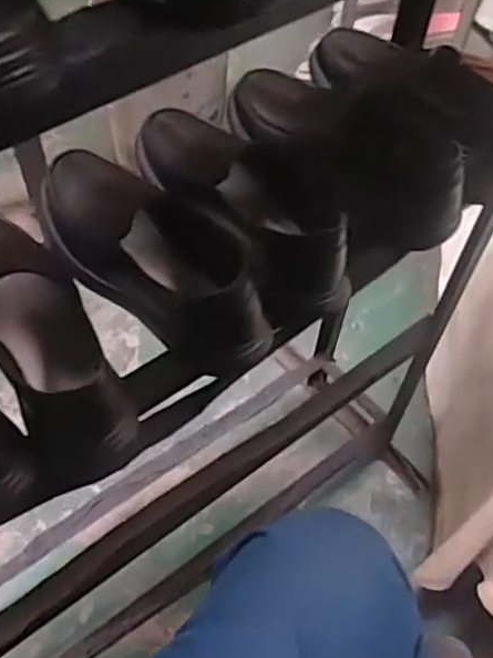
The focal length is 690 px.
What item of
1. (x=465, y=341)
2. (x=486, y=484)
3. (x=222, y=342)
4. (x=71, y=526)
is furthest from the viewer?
(x=465, y=341)

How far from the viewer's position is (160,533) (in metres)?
0.816

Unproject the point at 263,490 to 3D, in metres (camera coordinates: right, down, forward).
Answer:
(0.030, 0.292, 1.237)

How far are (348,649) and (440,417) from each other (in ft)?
3.040

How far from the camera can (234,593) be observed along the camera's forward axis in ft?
1.392

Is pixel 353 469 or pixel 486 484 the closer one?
pixel 486 484

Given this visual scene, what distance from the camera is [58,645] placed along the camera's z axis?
3.486 feet

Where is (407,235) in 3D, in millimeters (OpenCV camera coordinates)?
(148, -86, 648)

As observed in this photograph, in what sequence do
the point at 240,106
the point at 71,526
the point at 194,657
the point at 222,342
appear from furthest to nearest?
the point at 71,526 → the point at 240,106 → the point at 222,342 → the point at 194,657

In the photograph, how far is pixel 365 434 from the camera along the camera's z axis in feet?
4.075

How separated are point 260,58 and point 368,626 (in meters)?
1.249

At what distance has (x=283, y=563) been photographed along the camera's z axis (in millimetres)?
421

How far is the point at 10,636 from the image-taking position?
0.733m

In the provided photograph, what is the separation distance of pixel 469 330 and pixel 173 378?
0.781 metres

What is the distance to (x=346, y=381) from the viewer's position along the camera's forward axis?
90.0cm

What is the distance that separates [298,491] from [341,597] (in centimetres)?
72.7

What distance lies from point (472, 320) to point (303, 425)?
49.4 centimetres

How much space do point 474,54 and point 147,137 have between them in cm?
110.2

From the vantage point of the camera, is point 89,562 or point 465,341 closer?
point 89,562

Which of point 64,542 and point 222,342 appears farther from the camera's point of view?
point 64,542

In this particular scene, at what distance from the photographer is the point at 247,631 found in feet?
1.325

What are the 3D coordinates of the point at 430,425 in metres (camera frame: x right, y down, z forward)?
(0.350, 0.185, 1.309)

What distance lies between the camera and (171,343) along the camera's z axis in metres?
0.567
